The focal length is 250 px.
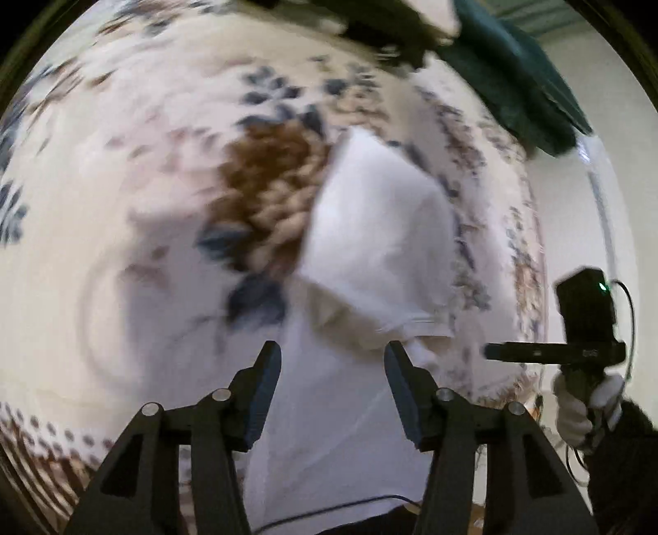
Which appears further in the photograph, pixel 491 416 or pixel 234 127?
pixel 234 127

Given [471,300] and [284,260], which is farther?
[471,300]

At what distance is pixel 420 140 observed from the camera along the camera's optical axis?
12.62 inches

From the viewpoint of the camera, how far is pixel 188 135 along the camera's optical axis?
156 millimetres

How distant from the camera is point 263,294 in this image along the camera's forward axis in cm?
17.7

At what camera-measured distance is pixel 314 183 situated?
21.1 cm

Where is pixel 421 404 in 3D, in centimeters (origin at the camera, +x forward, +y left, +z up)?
(7.2, -3.0, -4.3)

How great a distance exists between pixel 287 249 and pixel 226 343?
8.4cm

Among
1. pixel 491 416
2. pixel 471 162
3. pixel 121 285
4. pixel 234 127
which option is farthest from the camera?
pixel 471 162

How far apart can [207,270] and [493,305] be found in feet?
1.475

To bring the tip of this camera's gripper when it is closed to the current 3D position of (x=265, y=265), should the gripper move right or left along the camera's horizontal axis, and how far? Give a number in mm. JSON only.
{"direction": "left", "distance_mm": 48}

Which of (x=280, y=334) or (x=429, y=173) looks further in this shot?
(x=429, y=173)

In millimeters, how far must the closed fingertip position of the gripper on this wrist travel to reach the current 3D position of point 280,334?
66

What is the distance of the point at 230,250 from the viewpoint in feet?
0.549

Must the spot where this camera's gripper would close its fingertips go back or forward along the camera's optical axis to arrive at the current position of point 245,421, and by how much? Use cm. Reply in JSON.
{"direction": "back", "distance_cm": 6.4}

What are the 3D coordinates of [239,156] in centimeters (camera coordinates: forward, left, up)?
(17.6, 7.3, 9.6)

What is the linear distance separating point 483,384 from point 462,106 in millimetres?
616

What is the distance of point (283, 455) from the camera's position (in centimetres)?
16.6

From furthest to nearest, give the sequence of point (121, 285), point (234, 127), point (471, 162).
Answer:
point (471, 162) → point (234, 127) → point (121, 285)

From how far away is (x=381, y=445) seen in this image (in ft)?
0.750

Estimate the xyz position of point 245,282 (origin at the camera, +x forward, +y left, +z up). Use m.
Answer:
(0.171, 0.061, -0.004)

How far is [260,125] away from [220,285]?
144 millimetres

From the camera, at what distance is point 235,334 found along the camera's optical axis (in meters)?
0.167

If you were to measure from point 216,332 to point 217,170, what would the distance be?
4.75 inches

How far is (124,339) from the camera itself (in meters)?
0.124

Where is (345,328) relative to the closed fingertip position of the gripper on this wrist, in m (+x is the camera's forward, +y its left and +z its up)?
(0.080, -0.012, -0.010)

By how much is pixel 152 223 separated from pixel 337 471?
27.5cm
